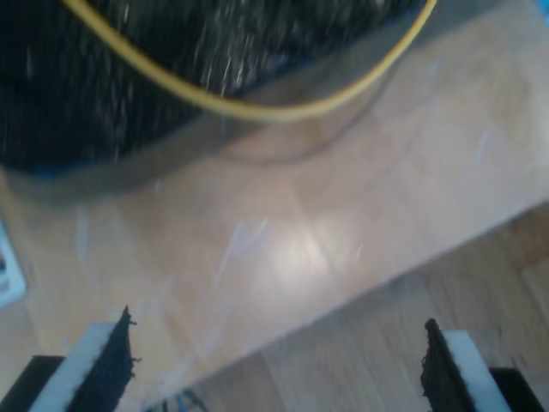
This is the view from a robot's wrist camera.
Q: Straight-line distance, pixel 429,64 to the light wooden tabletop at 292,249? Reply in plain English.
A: In the real scene, pixel 429,64 and the light wooden tabletop at 292,249 are separated by 0.192 metres, point to point.
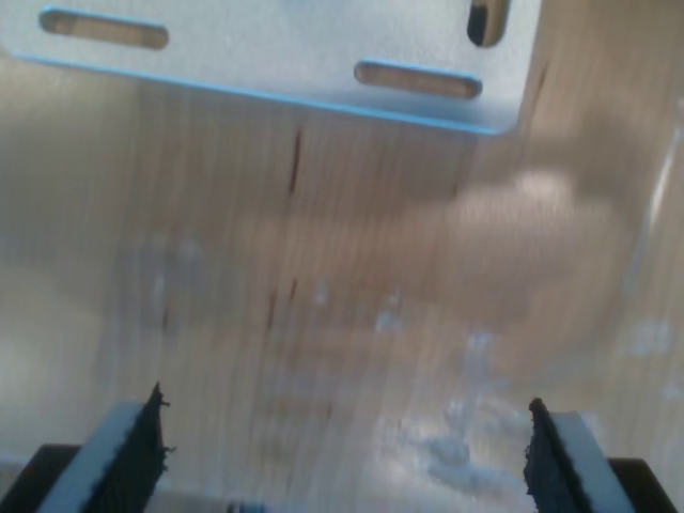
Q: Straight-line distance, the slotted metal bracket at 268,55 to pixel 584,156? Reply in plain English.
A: In the real scene, the slotted metal bracket at 268,55 and pixel 584,156 are separated by 0.083 metres, point to point.
